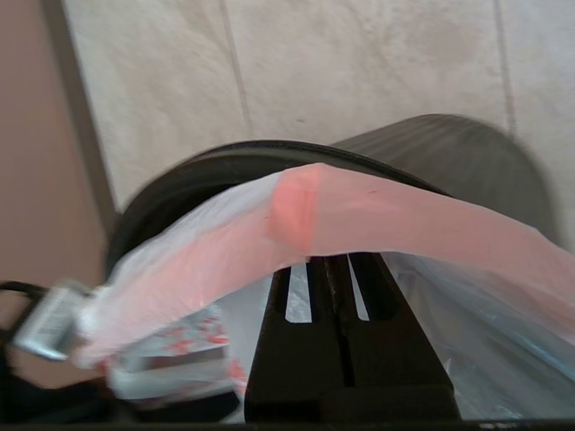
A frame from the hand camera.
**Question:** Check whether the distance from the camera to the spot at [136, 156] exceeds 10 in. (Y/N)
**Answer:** Y.

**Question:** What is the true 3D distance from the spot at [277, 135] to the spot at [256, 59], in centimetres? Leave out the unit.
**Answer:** 10.6

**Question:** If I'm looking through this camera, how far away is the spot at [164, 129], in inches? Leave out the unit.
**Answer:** 25.0

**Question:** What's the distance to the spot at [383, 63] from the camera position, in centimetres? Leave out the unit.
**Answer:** 44.5

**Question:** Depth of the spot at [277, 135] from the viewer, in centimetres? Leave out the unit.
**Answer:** 53.5

